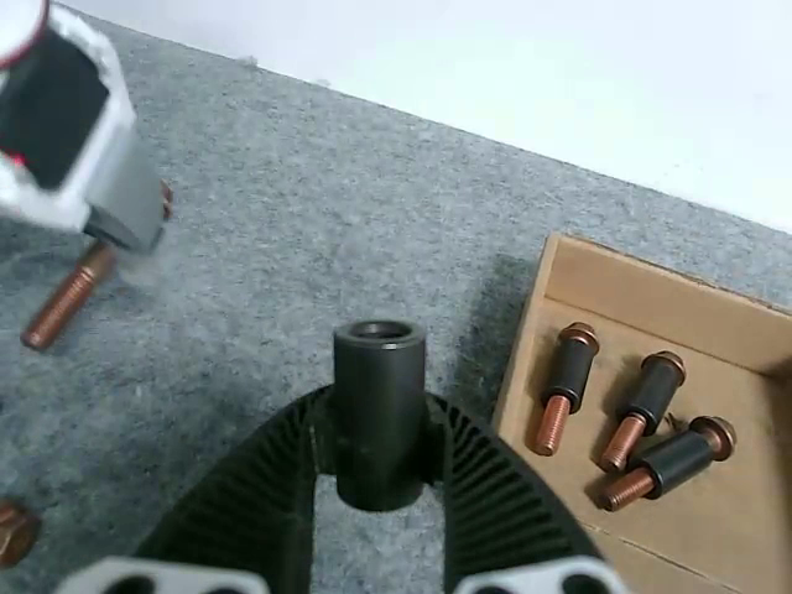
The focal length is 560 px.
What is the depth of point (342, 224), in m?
0.324
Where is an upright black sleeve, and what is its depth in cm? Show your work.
Position in the image: (378, 396)
Edge pixels: (379, 319), (379, 511)
Size in the image = 511 - 319 = 192 px
Real size ~ 4.0 cm
Depth = focal length * real size / size in the image = 560 * 4.0 / 192 = 11.7 cm
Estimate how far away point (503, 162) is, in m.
0.415
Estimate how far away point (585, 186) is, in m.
0.414
